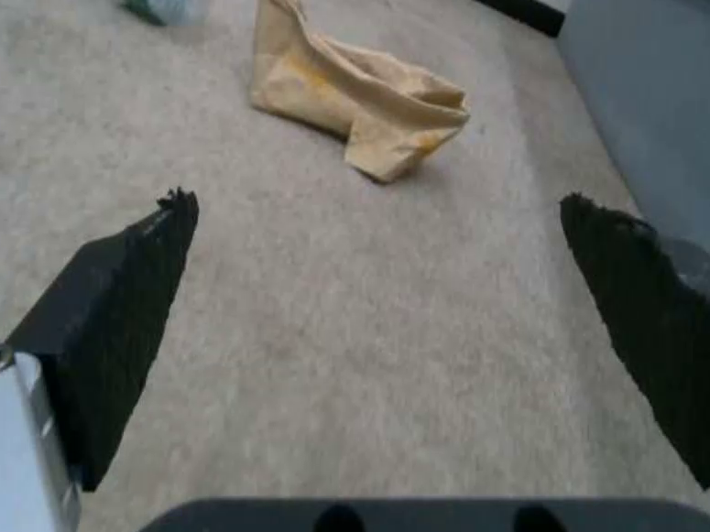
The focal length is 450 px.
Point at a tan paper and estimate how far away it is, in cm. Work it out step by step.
Position in the image: (394, 111)
Opposite edges: (255, 41), (439, 145)
Span in pixels = √((439 − 255)² + (145 − 41)²) = 211 px
Physical span ≈ 16.7 cm
Depth = focal length × physical span / span in pixels = 450 × 16.7 / 211 = 35.6 cm
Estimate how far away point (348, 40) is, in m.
0.573
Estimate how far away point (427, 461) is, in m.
0.204
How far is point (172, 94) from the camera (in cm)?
35.0
